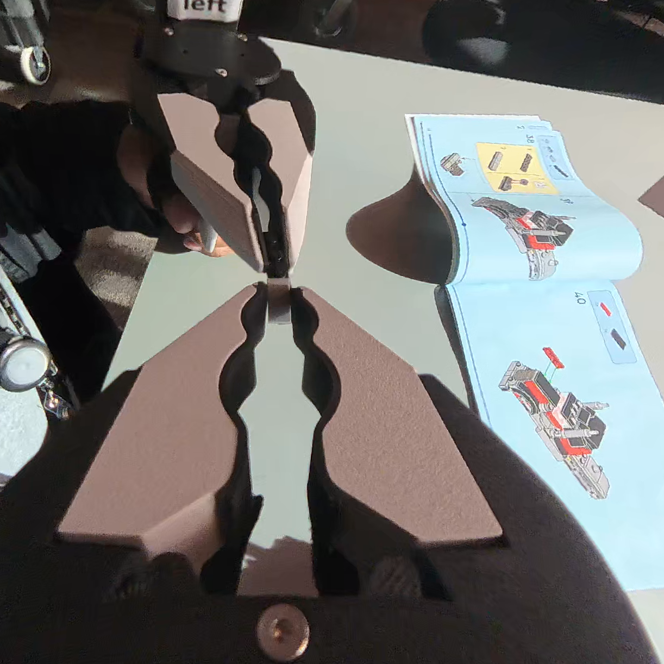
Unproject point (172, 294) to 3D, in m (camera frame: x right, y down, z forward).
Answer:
(-0.113, -0.027, 0.292)

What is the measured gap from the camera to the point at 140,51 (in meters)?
0.211

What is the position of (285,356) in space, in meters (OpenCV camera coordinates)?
(-0.033, 0.015, 0.287)

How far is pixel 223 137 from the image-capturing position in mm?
230

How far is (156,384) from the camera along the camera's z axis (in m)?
0.088

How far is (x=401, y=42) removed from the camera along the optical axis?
1725 millimetres

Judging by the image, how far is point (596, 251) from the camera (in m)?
0.321

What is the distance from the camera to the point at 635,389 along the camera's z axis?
316mm

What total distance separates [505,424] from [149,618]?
27.5 centimetres

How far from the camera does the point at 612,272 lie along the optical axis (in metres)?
0.329

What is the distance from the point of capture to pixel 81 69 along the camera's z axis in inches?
55.27

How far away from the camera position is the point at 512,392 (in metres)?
0.301

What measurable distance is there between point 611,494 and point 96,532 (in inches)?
12.02

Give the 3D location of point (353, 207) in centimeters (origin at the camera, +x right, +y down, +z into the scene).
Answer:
(1.3, -9.9, 34.8)
